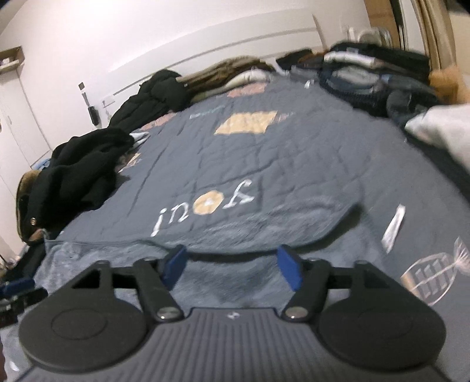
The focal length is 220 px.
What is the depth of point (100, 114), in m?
1.64
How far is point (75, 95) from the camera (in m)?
1.51
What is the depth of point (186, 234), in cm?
33.9
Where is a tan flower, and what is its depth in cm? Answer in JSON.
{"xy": [206, 206], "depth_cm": 39.4}
